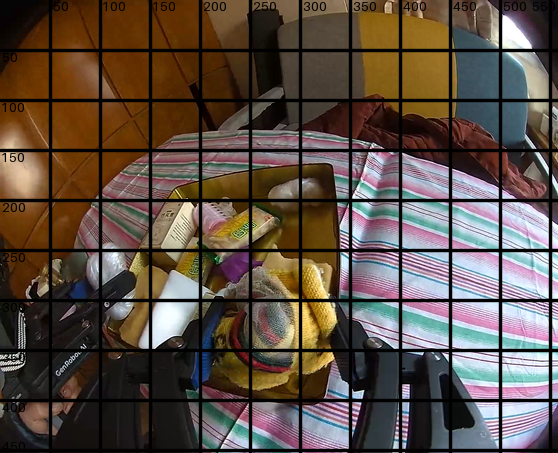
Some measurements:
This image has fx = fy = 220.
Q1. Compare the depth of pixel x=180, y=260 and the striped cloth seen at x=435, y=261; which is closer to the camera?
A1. striped cloth seen at x=435, y=261

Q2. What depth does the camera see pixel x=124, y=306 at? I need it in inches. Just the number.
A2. 5.9

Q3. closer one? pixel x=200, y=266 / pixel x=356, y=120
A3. pixel x=200, y=266

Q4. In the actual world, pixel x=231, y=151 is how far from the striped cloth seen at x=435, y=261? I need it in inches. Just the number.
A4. 18.4

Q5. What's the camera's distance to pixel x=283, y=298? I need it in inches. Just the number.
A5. 3.5

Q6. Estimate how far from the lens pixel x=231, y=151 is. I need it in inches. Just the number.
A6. 18.6

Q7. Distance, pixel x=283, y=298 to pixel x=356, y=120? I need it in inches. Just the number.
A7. 20.1

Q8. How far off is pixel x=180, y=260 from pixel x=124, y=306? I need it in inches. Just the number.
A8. 5.2

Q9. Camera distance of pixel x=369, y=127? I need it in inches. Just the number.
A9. 17.0

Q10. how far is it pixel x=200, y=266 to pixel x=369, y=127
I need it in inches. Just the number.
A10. 19.1

